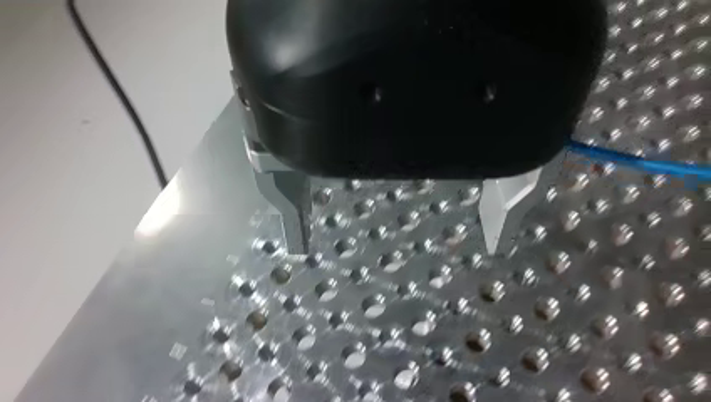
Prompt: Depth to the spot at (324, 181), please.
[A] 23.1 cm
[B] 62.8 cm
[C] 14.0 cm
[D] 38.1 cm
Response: [A]

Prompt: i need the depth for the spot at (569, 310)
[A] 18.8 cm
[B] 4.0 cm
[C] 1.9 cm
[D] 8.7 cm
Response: [A]

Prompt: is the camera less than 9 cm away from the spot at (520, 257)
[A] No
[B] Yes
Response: [A]

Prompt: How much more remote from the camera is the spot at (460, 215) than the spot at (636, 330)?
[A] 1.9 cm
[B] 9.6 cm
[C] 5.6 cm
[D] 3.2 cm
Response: [D]

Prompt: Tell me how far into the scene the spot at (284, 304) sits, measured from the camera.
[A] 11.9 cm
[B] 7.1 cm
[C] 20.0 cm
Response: [C]

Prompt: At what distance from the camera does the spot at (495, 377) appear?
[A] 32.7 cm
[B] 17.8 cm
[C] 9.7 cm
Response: [B]

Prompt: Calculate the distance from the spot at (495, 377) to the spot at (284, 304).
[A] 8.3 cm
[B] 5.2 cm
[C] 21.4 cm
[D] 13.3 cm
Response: [A]

